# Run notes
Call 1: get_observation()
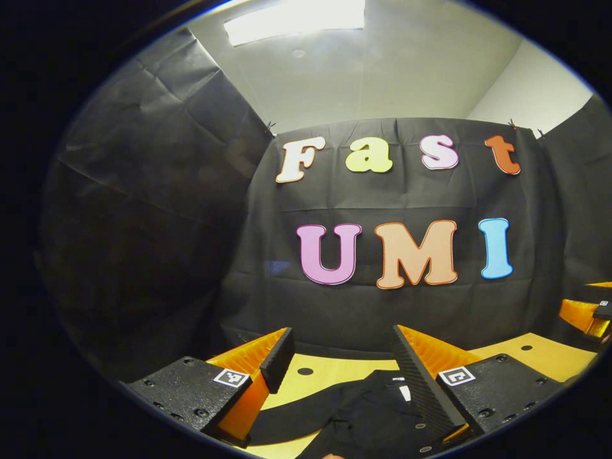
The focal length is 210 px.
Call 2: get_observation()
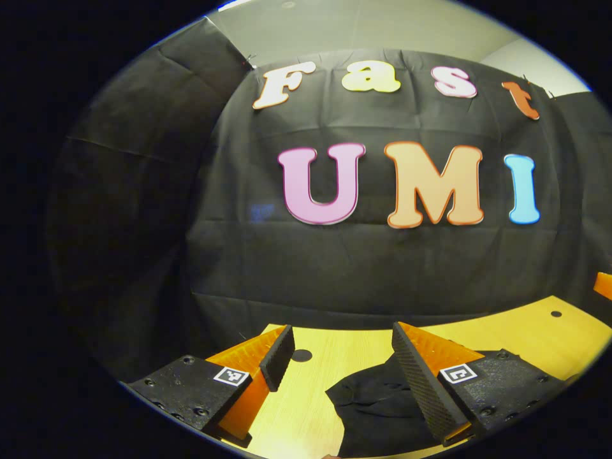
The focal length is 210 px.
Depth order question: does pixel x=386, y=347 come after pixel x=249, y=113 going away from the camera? Nope
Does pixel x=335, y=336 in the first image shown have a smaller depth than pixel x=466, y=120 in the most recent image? Nope
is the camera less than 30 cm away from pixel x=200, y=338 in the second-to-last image Nope
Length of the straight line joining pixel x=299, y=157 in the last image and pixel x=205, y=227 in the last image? 47.6 cm
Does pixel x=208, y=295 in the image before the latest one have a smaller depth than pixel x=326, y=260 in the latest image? Nope
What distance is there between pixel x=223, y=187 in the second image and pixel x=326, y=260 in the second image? 50.2 cm
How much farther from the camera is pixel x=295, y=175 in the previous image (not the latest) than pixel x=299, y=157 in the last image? 40.2 cm
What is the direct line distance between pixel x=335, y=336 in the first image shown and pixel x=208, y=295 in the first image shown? 61.4 cm
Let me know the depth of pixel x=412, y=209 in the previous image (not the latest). 74.0 cm
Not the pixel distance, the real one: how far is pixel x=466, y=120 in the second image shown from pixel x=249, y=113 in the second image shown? 85.2 cm
